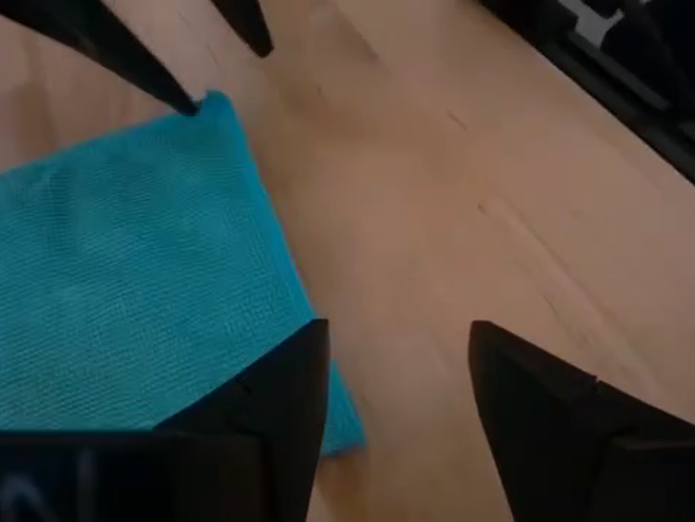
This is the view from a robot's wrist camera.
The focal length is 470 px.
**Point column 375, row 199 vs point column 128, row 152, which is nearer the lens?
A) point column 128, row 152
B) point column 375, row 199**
B)

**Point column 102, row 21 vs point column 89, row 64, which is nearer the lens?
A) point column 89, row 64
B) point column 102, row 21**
B)

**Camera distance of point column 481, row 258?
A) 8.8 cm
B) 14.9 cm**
B)

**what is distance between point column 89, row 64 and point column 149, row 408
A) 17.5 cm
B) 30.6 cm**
A)

